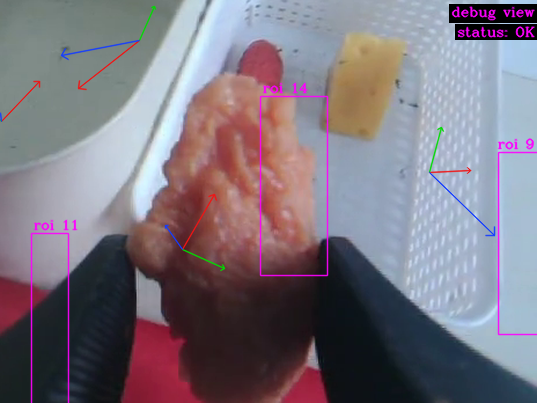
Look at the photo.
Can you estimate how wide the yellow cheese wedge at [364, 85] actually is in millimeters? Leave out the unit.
37
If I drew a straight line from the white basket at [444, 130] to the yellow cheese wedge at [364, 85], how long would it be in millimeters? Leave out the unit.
49
